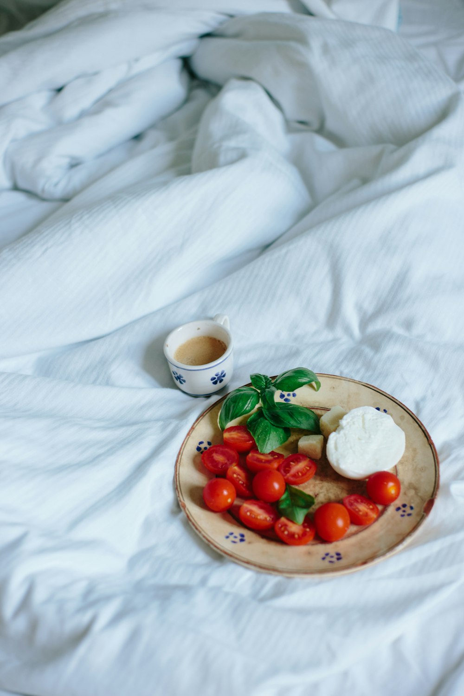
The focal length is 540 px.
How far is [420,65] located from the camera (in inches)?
44.6

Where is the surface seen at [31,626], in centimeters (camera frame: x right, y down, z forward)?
(-22, 31, 60)

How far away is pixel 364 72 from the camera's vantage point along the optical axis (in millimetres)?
1151

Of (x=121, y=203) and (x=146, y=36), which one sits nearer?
(x=121, y=203)

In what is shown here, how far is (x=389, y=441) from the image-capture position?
2.40 feet

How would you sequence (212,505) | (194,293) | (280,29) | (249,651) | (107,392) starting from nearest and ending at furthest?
(249,651)
(212,505)
(107,392)
(194,293)
(280,29)

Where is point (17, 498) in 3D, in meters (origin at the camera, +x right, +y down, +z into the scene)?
(-0.27, 0.19, 0.69)

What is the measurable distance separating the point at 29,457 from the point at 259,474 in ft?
1.04

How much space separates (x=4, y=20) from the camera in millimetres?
1795

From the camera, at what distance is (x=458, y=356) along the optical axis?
0.88m

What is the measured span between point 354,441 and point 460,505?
15cm

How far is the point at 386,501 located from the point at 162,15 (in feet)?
4.14

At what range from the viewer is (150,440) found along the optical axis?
31.8 inches

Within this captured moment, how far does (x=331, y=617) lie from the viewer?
1.95ft

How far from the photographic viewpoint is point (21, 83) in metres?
1.27

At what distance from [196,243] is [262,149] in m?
0.27

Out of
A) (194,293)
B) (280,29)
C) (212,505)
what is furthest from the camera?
(280,29)

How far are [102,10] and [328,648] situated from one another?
60.0 inches

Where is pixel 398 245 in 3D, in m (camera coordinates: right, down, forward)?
(0.30, -0.19, 0.98)

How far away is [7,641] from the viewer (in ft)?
2.01

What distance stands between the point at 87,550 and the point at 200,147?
0.88 metres

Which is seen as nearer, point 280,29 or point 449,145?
point 449,145

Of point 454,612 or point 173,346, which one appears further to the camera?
point 173,346
